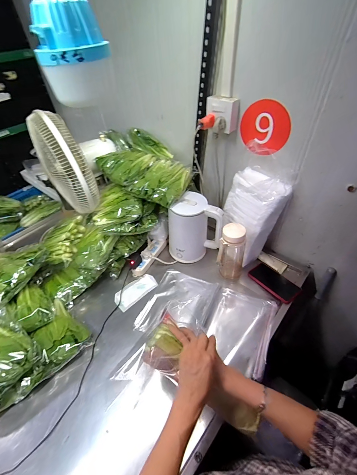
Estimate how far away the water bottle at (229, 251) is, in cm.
76.2
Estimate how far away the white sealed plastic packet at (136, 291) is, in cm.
80.1
